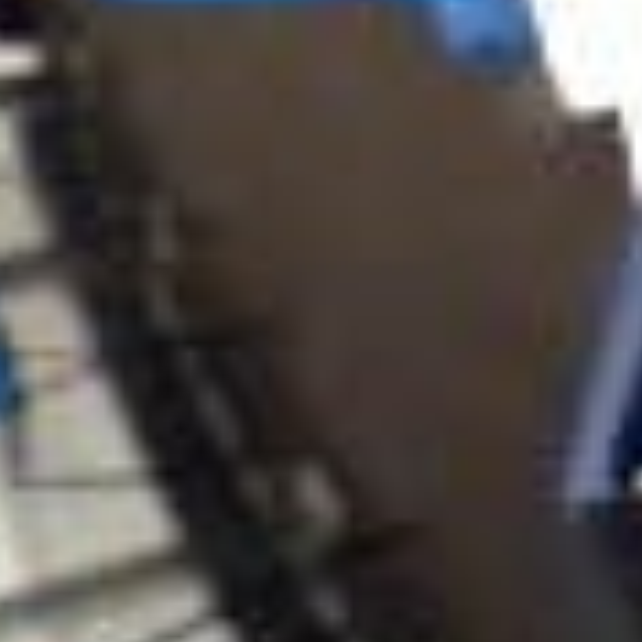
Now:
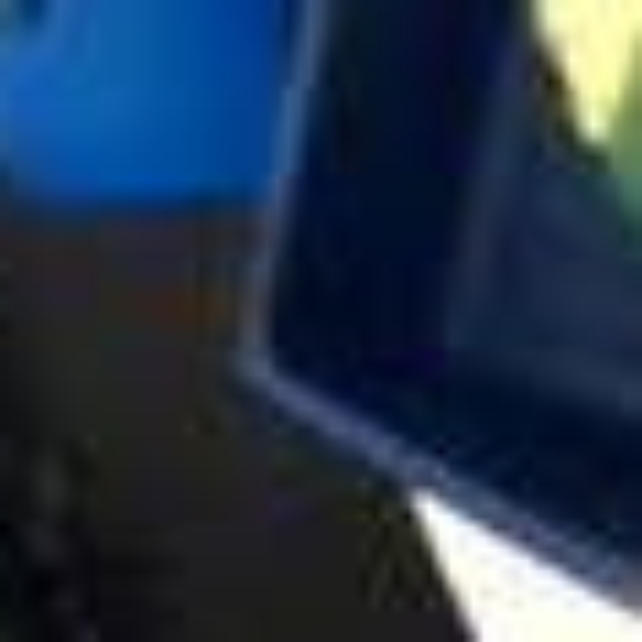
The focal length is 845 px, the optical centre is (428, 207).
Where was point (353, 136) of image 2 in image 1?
out of view
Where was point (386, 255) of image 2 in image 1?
out of view
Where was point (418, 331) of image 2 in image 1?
out of view
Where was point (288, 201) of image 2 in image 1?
out of view
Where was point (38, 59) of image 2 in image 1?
out of view
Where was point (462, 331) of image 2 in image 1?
out of view
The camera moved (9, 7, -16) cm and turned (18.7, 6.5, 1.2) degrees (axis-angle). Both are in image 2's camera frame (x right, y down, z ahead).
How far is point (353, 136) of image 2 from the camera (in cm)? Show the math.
Same point in image 1: out of view, so can't triangulate
Depth ~ 33.6 cm
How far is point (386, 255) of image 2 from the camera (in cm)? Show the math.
Same point in image 1: out of view, so can't triangulate
Depth ~ 35.3 cm
